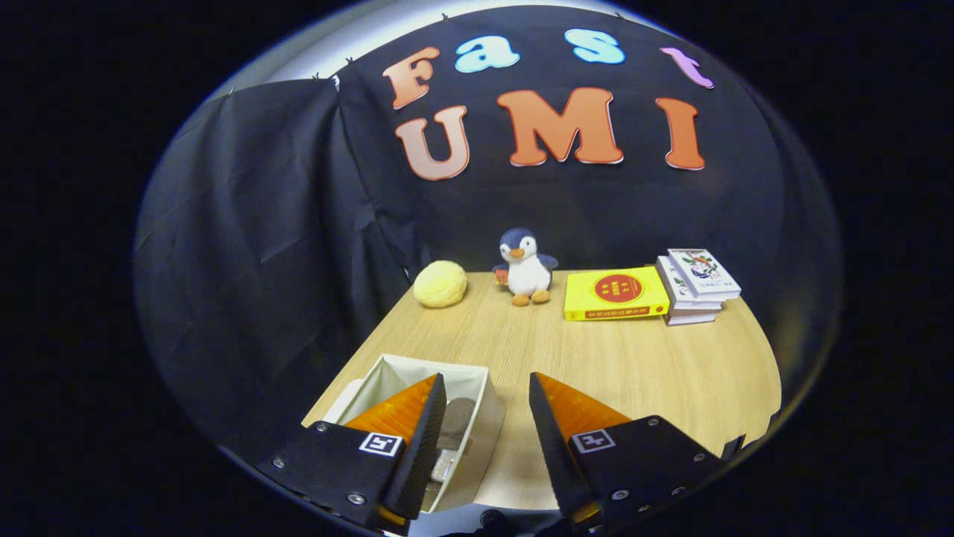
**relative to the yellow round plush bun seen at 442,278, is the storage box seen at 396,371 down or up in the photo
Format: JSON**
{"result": "down"}

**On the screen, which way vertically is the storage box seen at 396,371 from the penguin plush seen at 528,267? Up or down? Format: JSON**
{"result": "down"}

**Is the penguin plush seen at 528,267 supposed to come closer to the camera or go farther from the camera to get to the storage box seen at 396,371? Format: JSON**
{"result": "closer"}

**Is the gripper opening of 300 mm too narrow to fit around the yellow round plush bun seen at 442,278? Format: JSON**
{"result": false}

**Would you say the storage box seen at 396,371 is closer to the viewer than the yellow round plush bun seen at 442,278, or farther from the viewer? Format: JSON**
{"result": "closer"}

